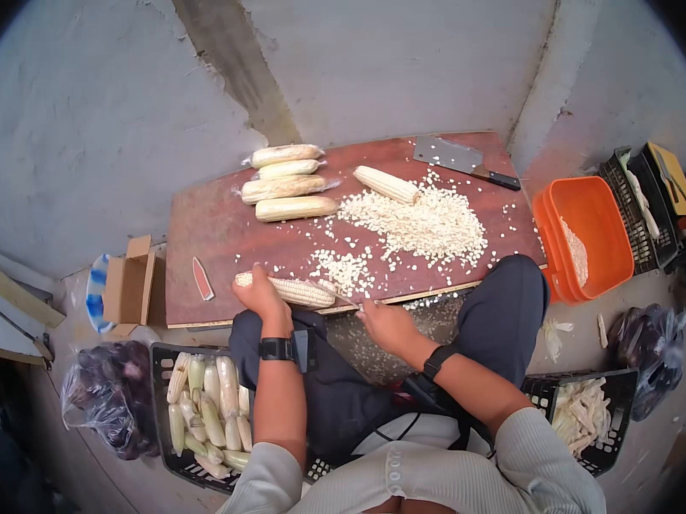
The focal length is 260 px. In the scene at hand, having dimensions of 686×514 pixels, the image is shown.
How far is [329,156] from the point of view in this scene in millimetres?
635

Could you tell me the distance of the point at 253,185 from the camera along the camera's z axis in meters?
0.567

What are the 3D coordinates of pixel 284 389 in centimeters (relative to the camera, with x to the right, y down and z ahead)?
(-8.8, 20.1, 35.4)

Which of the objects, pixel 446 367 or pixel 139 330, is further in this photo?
pixel 139 330

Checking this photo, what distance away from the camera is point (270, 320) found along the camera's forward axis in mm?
398

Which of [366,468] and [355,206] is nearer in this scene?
[366,468]

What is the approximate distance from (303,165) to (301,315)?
0.342 metres

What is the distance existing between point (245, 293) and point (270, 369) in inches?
5.38

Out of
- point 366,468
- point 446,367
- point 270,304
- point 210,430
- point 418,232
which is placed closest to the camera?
point 366,468

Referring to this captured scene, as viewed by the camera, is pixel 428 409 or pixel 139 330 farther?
pixel 139 330

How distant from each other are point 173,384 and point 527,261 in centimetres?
97.5

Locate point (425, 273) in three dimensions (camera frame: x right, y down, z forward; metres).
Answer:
(0.172, 0.035, 0.532)

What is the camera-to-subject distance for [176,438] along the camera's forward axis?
1.788 feet

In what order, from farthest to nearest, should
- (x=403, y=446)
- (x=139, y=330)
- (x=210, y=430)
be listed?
(x=139, y=330), (x=210, y=430), (x=403, y=446)

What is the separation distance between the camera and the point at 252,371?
0.405 metres

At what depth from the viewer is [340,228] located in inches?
22.70

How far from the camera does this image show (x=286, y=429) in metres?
0.317

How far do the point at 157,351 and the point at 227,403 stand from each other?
26.5 cm

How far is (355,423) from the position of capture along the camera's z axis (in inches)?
16.17

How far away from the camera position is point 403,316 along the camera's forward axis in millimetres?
444

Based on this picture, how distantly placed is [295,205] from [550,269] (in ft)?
2.073

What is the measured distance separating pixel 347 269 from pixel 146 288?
70.4cm

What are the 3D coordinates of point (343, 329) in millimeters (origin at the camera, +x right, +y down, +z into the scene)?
(3, 223, 790)
